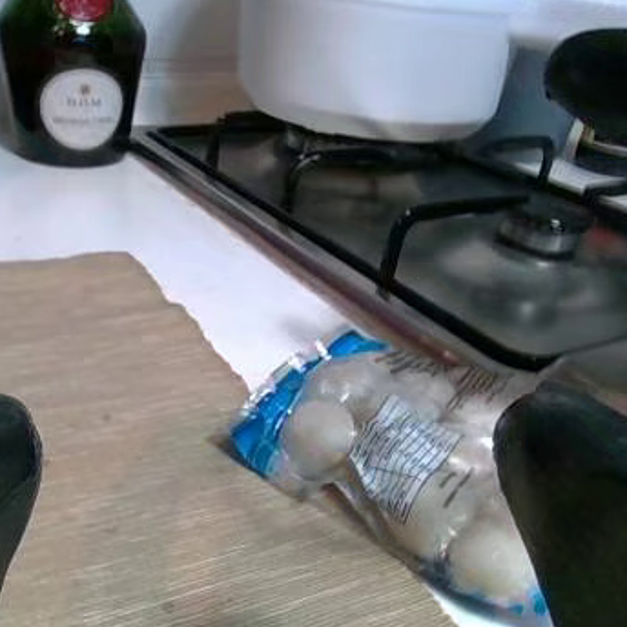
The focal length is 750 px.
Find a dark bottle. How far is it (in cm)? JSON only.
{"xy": [73, 37], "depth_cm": 48.1}
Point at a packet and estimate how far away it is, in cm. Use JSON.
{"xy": [372, 420], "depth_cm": 24.6}
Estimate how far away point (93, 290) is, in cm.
35.6
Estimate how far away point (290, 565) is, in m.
0.208
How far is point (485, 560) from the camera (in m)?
0.205
